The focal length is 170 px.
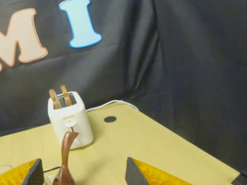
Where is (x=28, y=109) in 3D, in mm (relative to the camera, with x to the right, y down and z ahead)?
(-490, 103, 759)

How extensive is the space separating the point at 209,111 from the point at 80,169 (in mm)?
703

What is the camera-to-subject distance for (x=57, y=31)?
736mm

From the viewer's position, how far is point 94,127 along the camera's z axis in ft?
2.22

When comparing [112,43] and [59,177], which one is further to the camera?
[112,43]

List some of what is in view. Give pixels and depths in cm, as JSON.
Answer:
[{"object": "wooden spoon", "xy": [66, 161], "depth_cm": 32.5}, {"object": "white toaster", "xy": [70, 119], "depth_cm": 49.1}]

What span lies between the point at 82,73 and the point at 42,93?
23.6 cm

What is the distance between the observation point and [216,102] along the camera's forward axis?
746 millimetres

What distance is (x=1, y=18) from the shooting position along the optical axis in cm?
57.4

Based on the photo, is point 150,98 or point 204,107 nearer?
point 204,107

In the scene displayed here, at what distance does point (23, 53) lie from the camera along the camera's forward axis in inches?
26.68

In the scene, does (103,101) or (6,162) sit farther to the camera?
(103,101)

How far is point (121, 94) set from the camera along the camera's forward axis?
0.90 meters

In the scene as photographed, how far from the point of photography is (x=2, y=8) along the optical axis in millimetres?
561

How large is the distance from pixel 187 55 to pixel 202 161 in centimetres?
60.3

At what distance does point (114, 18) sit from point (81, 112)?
605mm

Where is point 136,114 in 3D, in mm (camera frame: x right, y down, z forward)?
(62, 114, 748)

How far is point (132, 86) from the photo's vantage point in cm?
90.4
